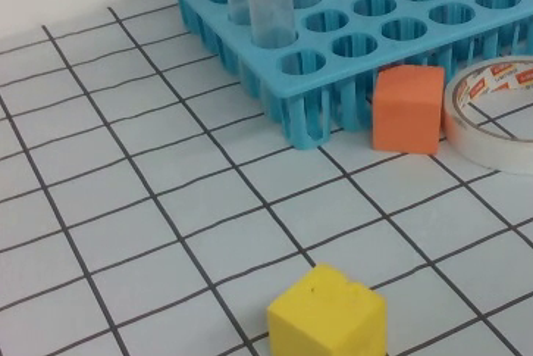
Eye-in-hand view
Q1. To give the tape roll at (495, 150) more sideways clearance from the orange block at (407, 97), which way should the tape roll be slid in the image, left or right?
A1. Right

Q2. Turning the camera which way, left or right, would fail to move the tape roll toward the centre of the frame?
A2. Left

